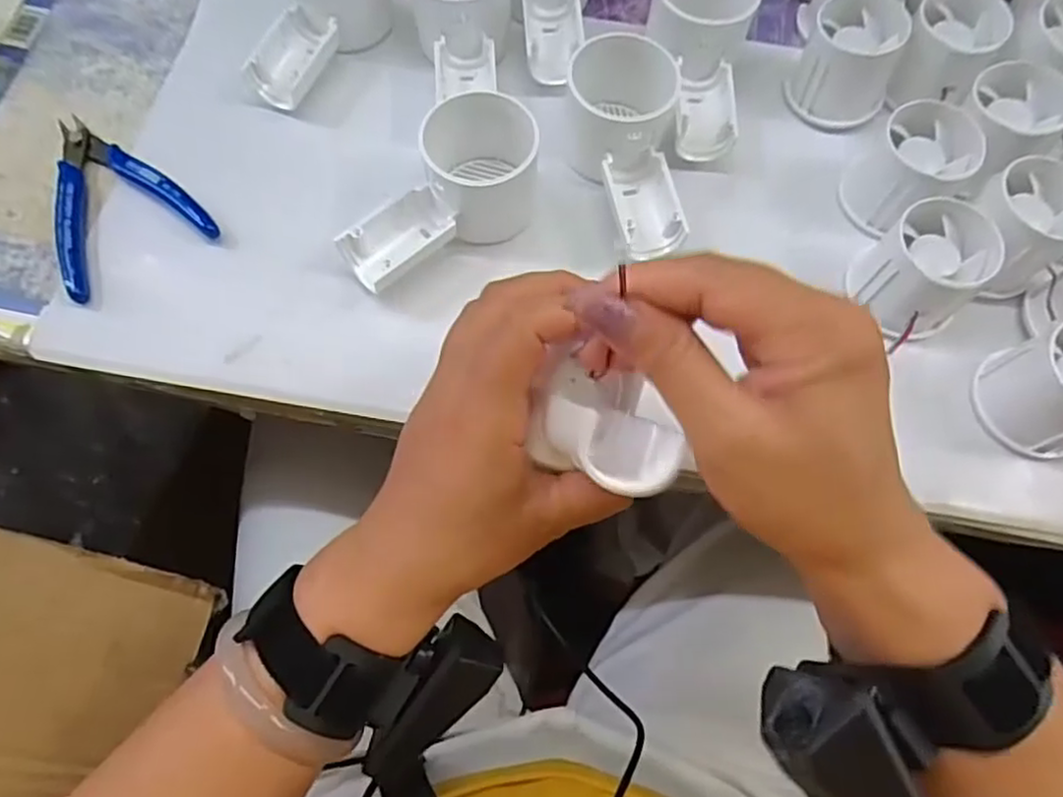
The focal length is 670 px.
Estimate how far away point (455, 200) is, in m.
0.328
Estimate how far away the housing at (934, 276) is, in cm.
34.8
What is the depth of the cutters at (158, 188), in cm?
37.4
